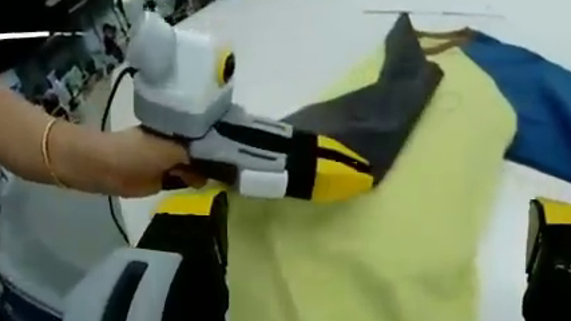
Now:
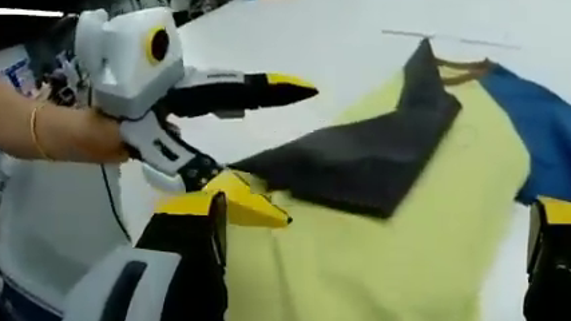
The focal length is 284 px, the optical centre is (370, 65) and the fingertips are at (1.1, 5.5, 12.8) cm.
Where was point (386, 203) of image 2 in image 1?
[373, 172]
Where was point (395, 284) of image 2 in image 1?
[388, 253]
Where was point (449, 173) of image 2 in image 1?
[435, 137]
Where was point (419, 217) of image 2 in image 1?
[407, 182]
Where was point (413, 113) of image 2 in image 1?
[395, 83]
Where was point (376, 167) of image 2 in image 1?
[361, 138]
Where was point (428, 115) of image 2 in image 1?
[410, 85]
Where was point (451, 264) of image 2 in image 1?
[443, 228]
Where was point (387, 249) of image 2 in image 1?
[378, 217]
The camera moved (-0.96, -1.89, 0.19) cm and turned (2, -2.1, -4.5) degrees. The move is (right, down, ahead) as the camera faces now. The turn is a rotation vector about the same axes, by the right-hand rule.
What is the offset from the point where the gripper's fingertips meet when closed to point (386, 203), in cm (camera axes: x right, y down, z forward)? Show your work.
Same point in image 1: (373, 172)
Lens distortion: too large to triangulate
Estimated depth ≈ 21.0 cm
Right of the camera ≈ 1.3 cm
Down from the camera ≈ 11.1 cm
From the fingertips = (right, down, depth) − fingertips = (1.3, 11.1, 21.0) − (1.1, 5.5, 12.8) = (0.2, 5.6, 8.2) cm
Between the fingers? no
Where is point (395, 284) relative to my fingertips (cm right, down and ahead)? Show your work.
Same point in image 1: (388, 253)
Lens distortion: too large to triangulate
Estimated depth ≈ 15.0 cm
Right of the camera ≈ 1.7 cm
Down from the camera ≈ 14.8 cm
From the fingertips = (right, down, depth) − fingertips = (1.7, 14.8, 15.0) − (1.1, 5.5, 12.8) = (0.6, 9.3, 2.2) cm
Between the fingers? no
